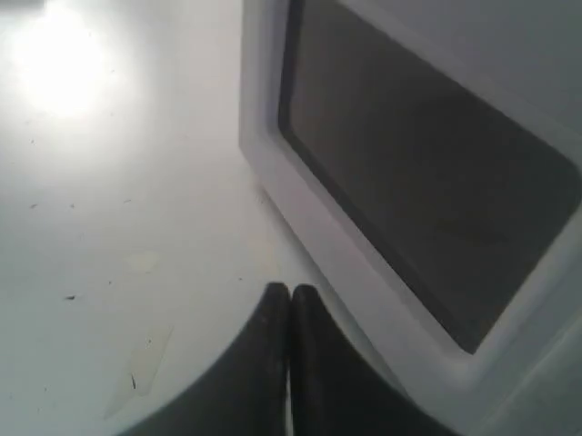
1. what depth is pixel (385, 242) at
Depth: 26 cm.
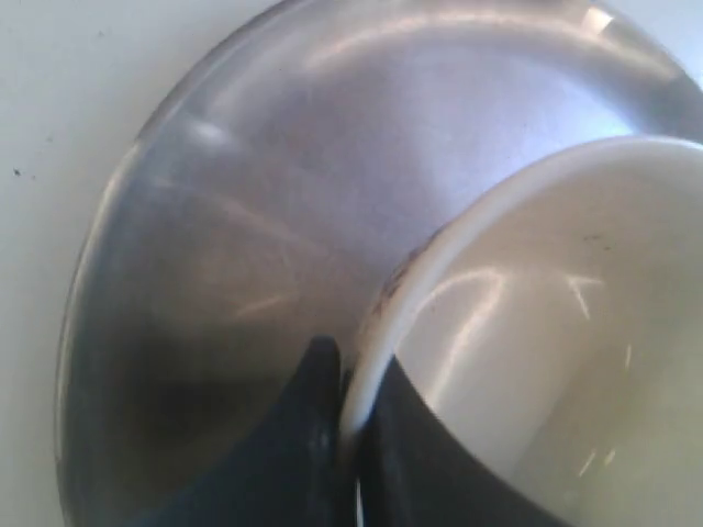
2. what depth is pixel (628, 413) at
Depth: 16 cm.
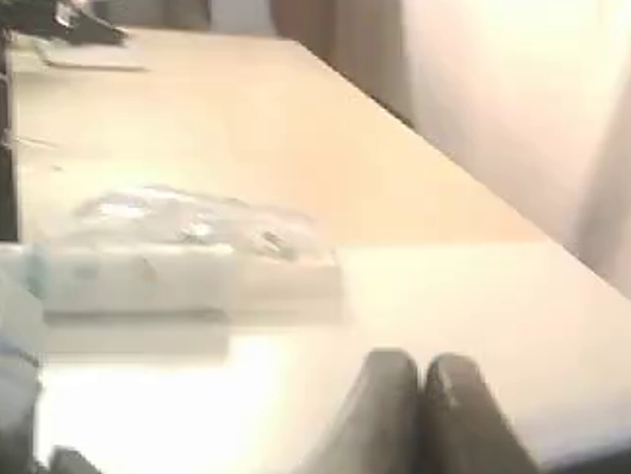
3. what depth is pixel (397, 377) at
Depth: 11 cm.
